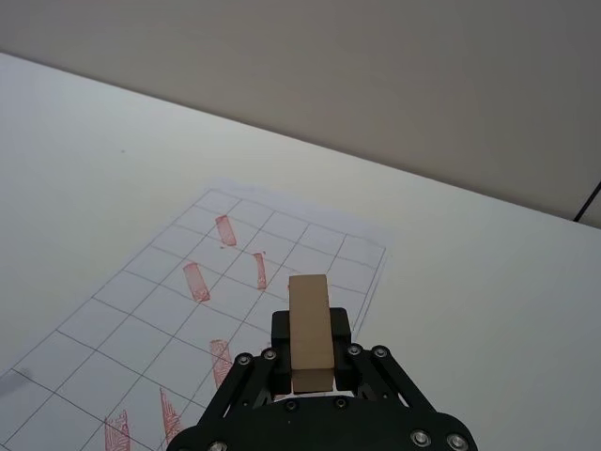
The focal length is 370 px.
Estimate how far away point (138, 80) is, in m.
0.53
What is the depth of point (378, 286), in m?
0.30
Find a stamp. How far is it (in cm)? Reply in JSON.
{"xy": [310, 331], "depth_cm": 15.5}
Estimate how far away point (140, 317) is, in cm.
27.8
